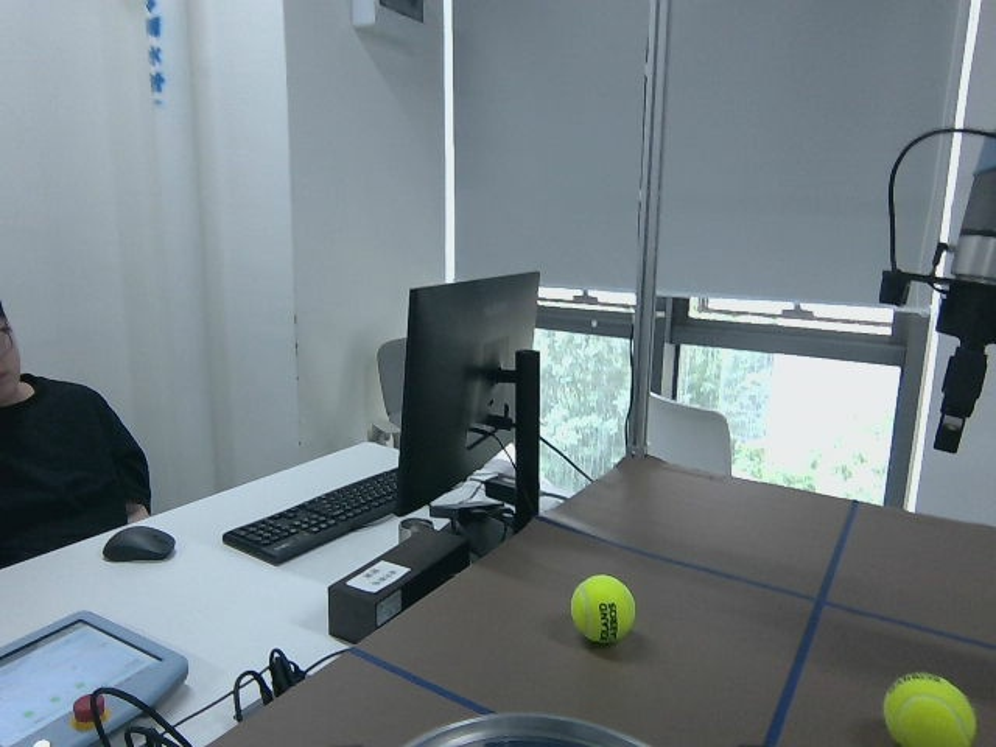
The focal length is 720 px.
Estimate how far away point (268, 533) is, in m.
1.22
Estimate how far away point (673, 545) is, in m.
1.02
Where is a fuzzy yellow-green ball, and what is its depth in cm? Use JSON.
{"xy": [603, 606], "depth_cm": 75.3}
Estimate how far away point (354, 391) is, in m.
2.56
